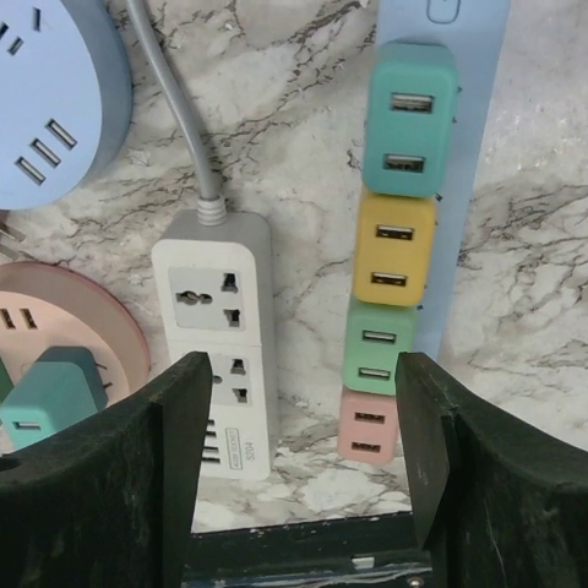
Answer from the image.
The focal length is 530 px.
Input: Which side of centre, right or left, is the only one the yellow plug is absent from?
Output: left
Input: Would turning the camera right swing it away from or toward the light-blue power strip located at (457, 31)?
Output: toward
Input: In photo terms, if a rope tied to the yellow plug is pulled leftwards, does the yellow plug move away from the centre or toward the centre?
Output: toward the centre
Input: If this photo were placed immediately to the left of another photo, would the light-blue power strip located at (457, 31) be closer to the join than to this photo's outer edge?
Output: yes
